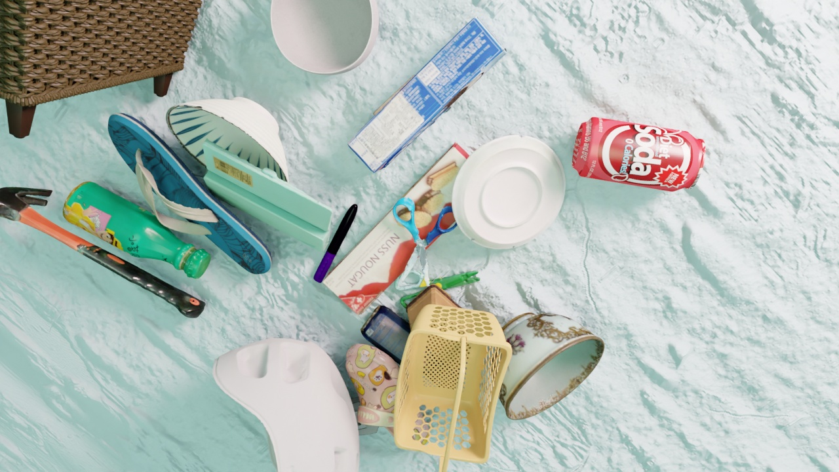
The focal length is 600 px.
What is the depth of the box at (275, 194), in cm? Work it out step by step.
Edge pixels: (205, 160), (329, 231)
Real size: about 19.3 cm
Apparent size = sqrt((329 - 205)^2 + (231 - 160)^2) = 143 px
Depth = focal length * real size / apparent size = 600 * 19.3 / 143 = 81.0 cm
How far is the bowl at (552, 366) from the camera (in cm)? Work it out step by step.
Edge pixels: (529, 312), (529, 417)
Real size: about 14.2 cm
Apparent size = 417 - 312 = 105 px
Depth = focal length * real size / apparent size = 600 * 14.2 / 105 = 81.1 cm
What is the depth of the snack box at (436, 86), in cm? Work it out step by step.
Edge pixels: (360, 159), (491, 34)
Real size: about 23.1 cm
Apparent size = sqrt((491 - 360)^2 + (159 - 34)^2) = 181 px
Depth = focal length * real size / apparent size = 600 * 23.1 / 181 = 76.6 cm
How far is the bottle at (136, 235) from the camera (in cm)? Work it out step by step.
Edge pixels: (68, 194), (206, 269)
Real size: about 22.9 cm
Apparent size = sqrt((206 - 68)^2 + (269 - 194)^2) = 157 px
Depth = focal length * real size / apparent size = 600 * 22.9 / 157 = 87.5 cm
